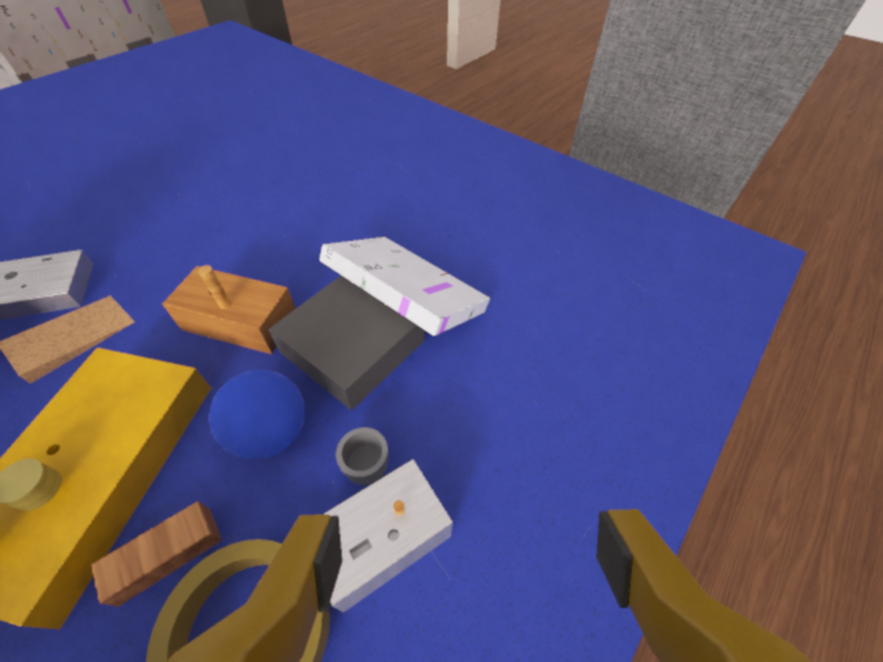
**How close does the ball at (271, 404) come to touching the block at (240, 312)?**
2 inches.

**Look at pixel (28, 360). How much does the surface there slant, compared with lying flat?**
8°.

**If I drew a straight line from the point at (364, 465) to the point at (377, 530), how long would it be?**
3 inches.

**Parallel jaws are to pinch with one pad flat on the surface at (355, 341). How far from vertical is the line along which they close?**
0°.

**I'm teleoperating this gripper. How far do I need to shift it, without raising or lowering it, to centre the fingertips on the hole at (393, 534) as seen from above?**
2 inches.

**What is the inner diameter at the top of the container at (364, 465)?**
1 inch.

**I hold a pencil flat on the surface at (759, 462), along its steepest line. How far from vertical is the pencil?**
90°.

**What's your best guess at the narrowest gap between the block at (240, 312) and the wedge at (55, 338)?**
2 inches.

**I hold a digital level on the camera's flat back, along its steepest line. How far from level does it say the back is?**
38°.

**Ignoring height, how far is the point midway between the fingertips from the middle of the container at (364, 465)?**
4 inches.

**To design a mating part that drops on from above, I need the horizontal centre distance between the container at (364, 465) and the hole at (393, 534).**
3 inches.

